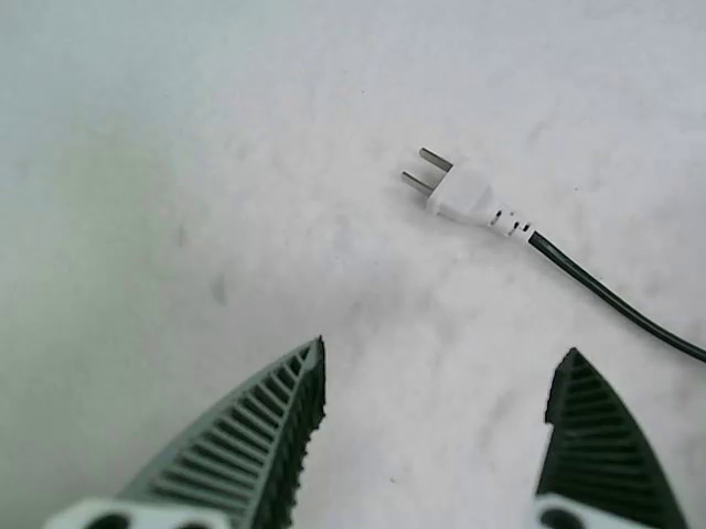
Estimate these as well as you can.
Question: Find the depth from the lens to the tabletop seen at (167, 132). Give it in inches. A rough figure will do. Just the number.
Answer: 7

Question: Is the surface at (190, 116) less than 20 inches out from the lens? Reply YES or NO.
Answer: YES

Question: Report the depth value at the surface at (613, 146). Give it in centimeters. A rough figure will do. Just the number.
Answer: 18

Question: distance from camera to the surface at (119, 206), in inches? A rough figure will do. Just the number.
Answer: 7

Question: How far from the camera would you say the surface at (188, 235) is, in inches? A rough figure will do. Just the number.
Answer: 7

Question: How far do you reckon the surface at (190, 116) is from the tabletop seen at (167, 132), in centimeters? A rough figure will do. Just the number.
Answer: 1

